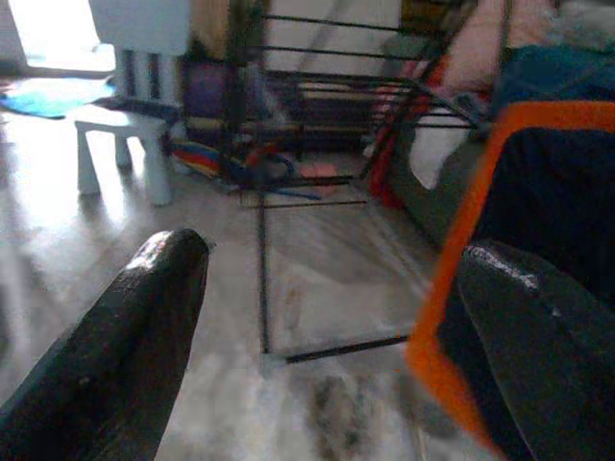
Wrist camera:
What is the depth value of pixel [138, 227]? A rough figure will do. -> 1.20 m.
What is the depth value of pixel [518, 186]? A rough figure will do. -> 0.41 m.
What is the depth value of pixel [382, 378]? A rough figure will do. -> 0.90 m.
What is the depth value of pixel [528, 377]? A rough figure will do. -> 0.07 m.
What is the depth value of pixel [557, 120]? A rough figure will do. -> 0.40 m.
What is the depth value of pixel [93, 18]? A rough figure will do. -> 1.19 m.
